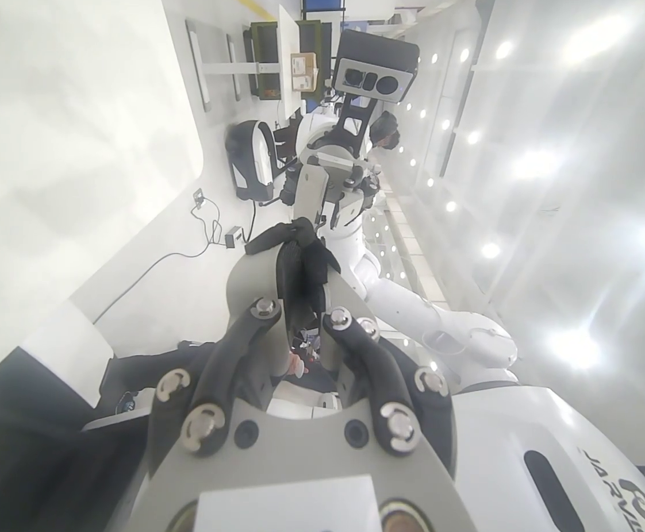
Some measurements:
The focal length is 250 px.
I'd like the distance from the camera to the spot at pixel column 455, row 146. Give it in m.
5.261 meters from the camera.
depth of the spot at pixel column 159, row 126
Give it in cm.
I'd estimate 38.8 centimeters.
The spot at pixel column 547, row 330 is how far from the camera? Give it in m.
The spot at pixel column 547, row 330 sits about 3.937 meters away.
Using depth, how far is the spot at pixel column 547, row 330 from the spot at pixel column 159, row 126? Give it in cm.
Somewhere around 508.9 centimeters.
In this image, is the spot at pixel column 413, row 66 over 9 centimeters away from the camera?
Yes.
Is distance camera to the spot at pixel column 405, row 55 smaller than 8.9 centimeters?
No.
